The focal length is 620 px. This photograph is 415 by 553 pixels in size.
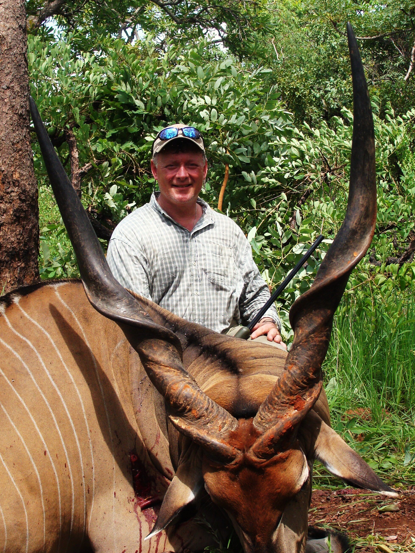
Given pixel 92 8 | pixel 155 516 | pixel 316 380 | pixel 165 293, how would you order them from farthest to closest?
pixel 92 8
pixel 165 293
pixel 155 516
pixel 316 380

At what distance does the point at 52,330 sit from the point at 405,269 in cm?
338

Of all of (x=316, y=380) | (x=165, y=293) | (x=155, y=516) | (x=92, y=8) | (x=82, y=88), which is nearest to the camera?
(x=316, y=380)

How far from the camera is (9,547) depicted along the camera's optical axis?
7.47ft

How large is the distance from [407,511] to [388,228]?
3254mm

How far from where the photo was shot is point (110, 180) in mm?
5184

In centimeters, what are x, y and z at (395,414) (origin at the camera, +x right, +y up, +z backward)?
(116, -85, -385)

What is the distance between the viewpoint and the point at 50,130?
16.7ft

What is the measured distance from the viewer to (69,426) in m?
2.52

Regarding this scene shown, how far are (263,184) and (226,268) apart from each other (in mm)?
1809

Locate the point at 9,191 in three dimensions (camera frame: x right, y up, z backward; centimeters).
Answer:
(-115, 49, -360)

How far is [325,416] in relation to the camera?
2452 millimetres

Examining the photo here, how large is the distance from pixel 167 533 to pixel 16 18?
3.01 metres

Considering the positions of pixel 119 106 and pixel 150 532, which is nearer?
pixel 150 532

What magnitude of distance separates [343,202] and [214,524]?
133 inches

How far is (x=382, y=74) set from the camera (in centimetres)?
1443

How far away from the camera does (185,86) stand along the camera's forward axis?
534 cm

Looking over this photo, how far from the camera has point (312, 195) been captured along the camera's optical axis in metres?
5.41

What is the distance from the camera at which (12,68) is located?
3.65m

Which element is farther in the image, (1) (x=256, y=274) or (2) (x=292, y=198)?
(2) (x=292, y=198)

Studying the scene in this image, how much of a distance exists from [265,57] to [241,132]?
30.5 ft

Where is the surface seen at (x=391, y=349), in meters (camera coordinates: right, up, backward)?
(1.21, -0.48, -4.09)

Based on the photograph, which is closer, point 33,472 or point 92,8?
point 33,472
